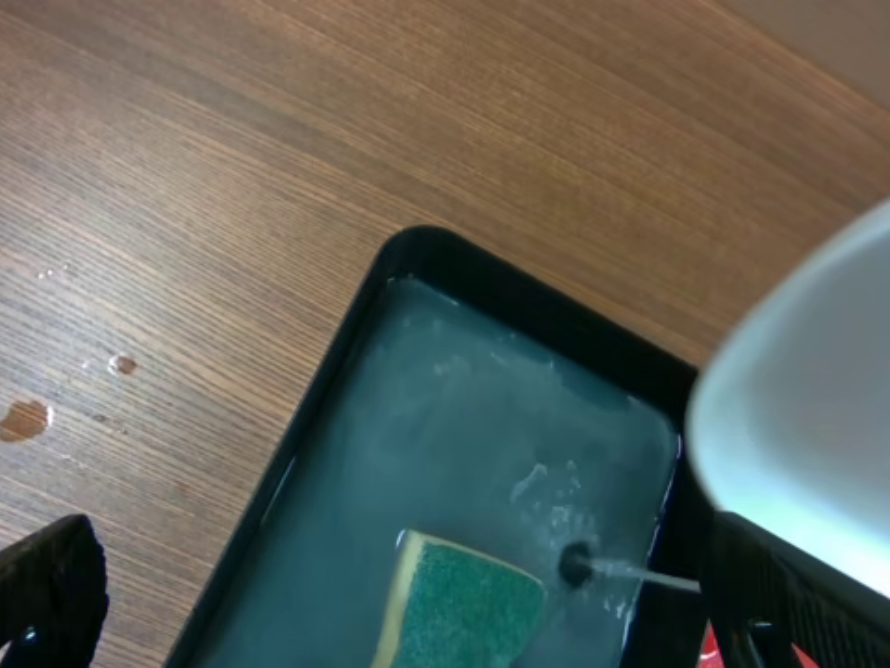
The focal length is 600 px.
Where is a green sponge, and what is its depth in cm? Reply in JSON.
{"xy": [466, 600], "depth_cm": 23.0}
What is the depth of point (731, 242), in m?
0.34
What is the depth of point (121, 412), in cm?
24.6
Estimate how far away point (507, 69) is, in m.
0.34
